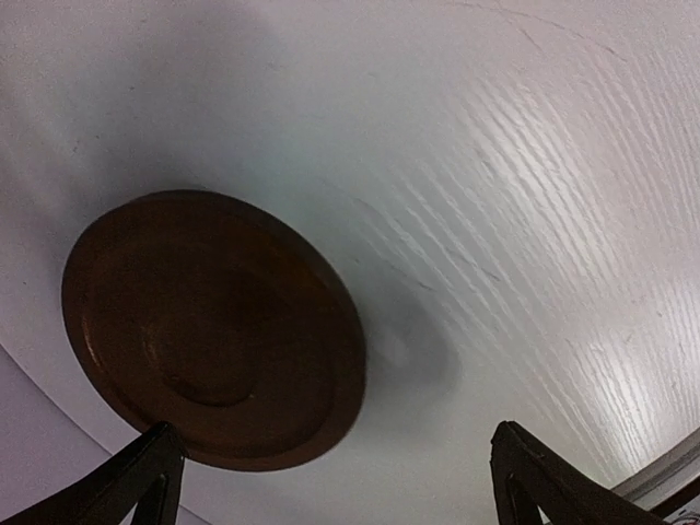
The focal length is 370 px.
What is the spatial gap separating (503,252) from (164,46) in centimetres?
10.9

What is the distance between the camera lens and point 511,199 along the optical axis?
9.1 cm

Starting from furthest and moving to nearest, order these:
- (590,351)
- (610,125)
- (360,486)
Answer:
(360,486), (590,351), (610,125)

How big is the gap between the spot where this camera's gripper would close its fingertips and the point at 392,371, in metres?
0.032

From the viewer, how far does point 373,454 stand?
0.436 ft

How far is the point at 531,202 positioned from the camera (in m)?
0.091

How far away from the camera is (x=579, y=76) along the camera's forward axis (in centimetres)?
7.6

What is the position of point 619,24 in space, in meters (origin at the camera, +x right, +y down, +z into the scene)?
(0.077, -0.063, 0.068)

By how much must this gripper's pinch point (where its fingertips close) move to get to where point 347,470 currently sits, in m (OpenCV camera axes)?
(0.004, 0.038, 0.046)

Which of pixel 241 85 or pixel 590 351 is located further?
pixel 590 351

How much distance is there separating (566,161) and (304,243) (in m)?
0.075

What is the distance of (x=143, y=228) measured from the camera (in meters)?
0.094

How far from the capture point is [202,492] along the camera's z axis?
0.161 m

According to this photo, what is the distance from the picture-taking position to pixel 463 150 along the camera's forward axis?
0.087 meters

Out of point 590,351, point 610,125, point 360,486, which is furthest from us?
point 360,486

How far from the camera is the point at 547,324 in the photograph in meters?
0.104

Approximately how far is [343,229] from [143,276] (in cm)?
6.2

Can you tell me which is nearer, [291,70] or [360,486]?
[291,70]

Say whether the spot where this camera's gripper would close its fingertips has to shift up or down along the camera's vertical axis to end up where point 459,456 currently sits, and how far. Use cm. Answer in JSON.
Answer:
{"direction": "down", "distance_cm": 2.9}

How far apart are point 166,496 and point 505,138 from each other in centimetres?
13.0

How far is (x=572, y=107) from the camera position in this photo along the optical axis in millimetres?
79

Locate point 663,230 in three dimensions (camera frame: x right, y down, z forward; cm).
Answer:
(10.5, -0.8, 8.8)

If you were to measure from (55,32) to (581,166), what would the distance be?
16.4 cm

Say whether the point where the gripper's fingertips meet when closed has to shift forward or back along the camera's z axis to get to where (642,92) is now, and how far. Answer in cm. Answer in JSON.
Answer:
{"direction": "back", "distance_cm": 1.9}

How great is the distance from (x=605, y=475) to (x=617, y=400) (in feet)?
0.208

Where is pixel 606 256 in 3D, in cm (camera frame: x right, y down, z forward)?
(8.2, 0.0, 9.4)
